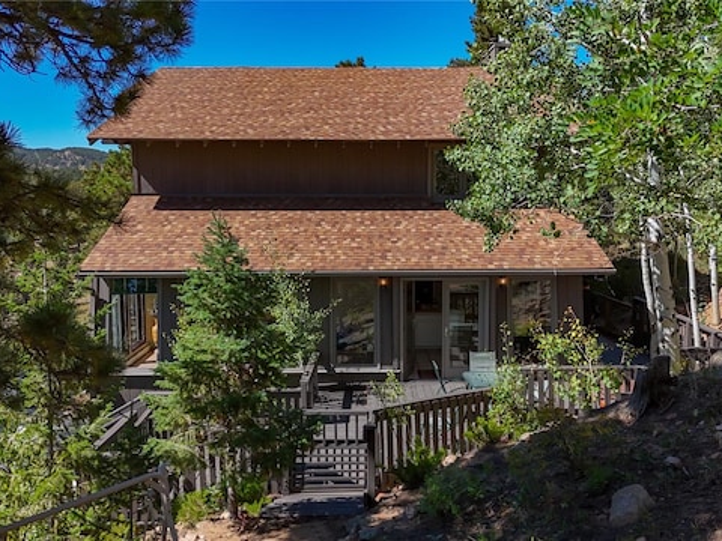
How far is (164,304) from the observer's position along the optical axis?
12497 mm

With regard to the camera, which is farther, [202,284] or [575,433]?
[202,284]

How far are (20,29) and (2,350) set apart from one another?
2031mm

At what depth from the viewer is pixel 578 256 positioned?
12258 millimetres

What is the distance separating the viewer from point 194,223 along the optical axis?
13319 mm

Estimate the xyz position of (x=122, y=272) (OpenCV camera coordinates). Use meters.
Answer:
(-4.44, 0.04, 11.82)

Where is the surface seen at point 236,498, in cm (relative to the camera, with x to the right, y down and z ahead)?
(-135, 249, 691)

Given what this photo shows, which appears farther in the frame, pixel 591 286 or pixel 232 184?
pixel 591 286

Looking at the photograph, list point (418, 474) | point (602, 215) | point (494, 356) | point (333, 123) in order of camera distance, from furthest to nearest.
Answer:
point (333, 123)
point (494, 356)
point (602, 215)
point (418, 474)

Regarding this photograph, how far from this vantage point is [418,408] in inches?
289

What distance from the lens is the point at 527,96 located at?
8907mm

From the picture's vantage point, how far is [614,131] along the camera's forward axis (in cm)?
410

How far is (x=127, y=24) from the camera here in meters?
3.94

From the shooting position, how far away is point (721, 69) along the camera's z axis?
3.97m

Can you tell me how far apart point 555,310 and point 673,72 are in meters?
8.46

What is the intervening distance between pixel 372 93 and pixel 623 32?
10.7 m

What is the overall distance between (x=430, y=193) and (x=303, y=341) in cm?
729

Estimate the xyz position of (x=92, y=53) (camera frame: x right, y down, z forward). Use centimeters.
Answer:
(-175, -142, 414)

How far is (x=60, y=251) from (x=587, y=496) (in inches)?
176

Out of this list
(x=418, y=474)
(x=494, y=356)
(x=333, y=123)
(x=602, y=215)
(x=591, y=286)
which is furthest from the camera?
(x=591, y=286)

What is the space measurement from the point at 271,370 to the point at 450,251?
6193 millimetres

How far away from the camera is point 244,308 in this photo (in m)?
6.94
